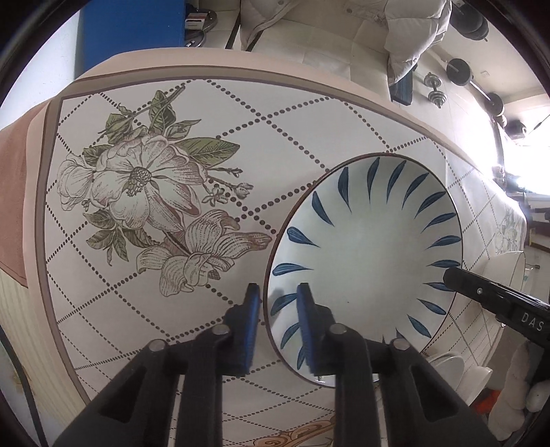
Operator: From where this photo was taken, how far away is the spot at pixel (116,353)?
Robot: about 12.8 centimetres
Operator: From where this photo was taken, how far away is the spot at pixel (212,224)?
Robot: about 13.2 centimetres
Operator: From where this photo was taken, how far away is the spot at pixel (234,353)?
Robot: about 6.8 centimetres
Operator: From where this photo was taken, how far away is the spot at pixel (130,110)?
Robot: about 11.4 centimetres
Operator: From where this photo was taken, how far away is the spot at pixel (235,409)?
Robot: about 15.0 centimetres
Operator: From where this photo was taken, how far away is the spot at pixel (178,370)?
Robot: about 6.3 centimetres
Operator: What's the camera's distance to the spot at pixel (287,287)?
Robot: about 12.9 centimetres
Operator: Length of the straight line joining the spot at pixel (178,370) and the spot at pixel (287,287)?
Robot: about 8.2 centimetres
